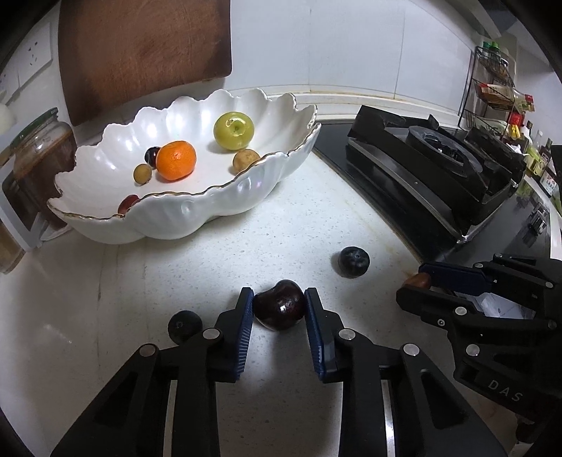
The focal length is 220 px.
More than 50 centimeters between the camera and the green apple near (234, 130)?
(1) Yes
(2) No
(2) No
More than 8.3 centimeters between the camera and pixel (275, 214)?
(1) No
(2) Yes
(2) Yes
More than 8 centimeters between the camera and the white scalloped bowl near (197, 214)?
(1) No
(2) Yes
(2) Yes
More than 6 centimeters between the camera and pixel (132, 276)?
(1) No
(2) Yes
(2) Yes
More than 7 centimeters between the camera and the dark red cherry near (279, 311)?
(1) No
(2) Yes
(2) Yes
